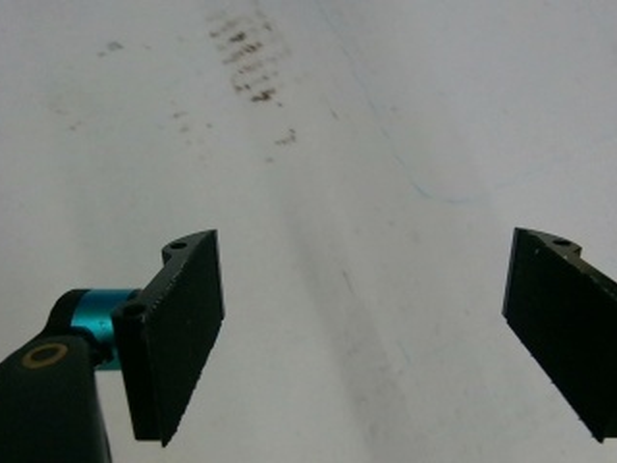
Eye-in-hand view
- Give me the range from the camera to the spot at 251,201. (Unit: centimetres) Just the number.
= 25.9
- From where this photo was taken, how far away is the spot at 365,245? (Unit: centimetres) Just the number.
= 25.6
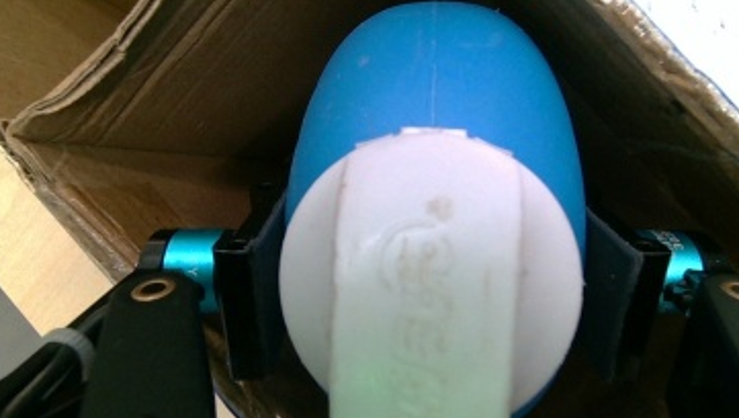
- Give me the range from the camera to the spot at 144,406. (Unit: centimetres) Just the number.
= 5.3
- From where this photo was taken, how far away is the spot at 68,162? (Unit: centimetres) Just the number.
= 9.9
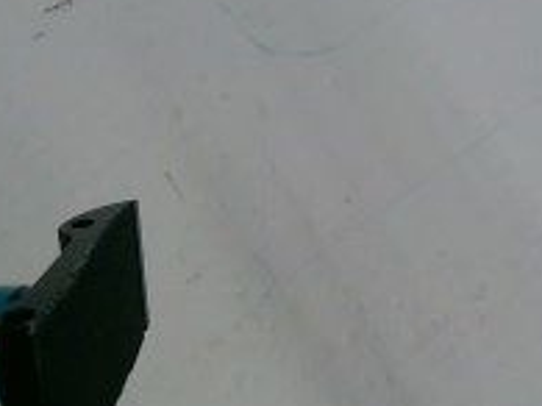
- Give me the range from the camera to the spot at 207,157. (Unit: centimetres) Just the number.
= 26.1
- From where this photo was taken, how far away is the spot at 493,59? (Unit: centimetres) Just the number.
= 27.8
